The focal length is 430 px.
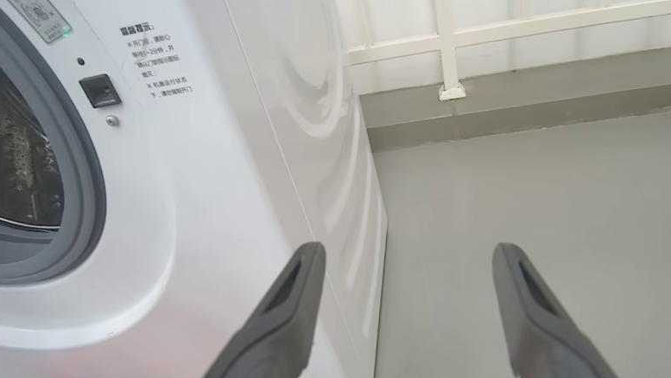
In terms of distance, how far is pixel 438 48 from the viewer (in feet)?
3.563

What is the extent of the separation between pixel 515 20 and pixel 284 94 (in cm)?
94.1

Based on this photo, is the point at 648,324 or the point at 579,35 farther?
the point at 579,35

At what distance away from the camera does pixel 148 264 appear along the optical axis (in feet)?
1.400

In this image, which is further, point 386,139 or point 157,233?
point 386,139

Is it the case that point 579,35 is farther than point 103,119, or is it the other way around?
point 579,35

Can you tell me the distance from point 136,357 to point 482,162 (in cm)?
78.6

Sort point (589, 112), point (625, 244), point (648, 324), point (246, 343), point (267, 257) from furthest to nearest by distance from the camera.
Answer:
point (589, 112) → point (625, 244) → point (648, 324) → point (267, 257) → point (246, 343)

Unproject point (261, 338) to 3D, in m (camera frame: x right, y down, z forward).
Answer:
(-0.013, 0.027, 0.079)

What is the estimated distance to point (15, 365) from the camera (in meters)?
0.535

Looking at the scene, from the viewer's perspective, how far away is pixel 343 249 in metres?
0.517

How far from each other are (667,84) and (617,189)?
14.93 inches

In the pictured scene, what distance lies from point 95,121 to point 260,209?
5.67 inches

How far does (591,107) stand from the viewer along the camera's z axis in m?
0.993

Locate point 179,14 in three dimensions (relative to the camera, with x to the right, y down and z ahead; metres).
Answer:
(-0.096, -0.109, 0.274)

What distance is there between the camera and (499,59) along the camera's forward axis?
1203 mm

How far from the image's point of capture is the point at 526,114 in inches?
40.79

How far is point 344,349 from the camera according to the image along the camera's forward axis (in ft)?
1.562

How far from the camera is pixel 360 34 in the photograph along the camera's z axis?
1169 mm

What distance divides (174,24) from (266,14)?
120 millimetres

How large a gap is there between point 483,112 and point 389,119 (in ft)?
0.826

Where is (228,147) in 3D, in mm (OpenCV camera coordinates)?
(-77, -30, 322)

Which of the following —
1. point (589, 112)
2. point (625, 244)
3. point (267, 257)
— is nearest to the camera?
point (267, 257)
